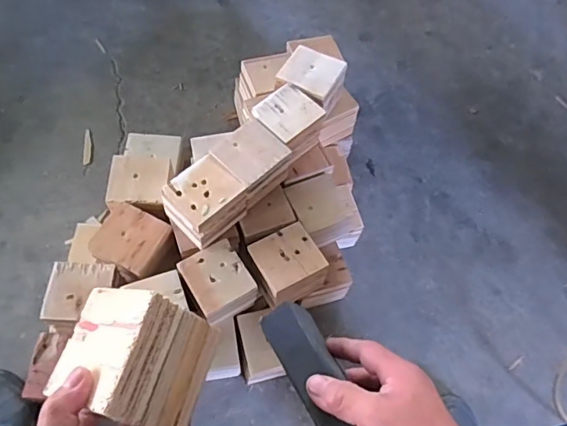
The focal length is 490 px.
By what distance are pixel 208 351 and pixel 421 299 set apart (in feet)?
1.864

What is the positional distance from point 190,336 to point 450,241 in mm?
678

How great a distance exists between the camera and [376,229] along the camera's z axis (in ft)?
3.099

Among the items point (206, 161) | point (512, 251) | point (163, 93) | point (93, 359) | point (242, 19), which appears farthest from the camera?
point (242, 19)

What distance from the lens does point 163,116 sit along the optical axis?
41.24 inches

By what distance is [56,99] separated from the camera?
3.398ft

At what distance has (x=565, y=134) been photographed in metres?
1.087

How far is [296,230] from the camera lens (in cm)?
75.4

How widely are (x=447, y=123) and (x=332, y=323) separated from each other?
20.81 inches

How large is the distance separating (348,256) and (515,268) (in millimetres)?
316

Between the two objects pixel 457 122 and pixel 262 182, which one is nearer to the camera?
pixel 262 182

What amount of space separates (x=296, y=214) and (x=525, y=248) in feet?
1.566

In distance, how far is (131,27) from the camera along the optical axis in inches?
46.20

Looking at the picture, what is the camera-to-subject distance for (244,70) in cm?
92.0

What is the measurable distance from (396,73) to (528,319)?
608 mm

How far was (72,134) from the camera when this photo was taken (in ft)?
3.296

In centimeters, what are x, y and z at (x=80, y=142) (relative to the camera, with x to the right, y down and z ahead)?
(-41.5, -14.3, 99.6)

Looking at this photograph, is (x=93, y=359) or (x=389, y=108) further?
(x=389, y=108)

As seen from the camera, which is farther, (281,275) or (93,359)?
(281,275)

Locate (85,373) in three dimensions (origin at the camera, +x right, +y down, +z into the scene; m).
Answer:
(-0.142, 0.116, 0.351)

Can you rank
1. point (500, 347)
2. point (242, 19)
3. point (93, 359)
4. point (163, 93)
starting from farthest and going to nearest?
point (242, 19), point (163, 93), point (500, 347), point (93, 359)

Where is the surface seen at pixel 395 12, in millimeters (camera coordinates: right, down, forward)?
(285, -509, 1260)

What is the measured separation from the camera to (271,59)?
92.7 centimetres
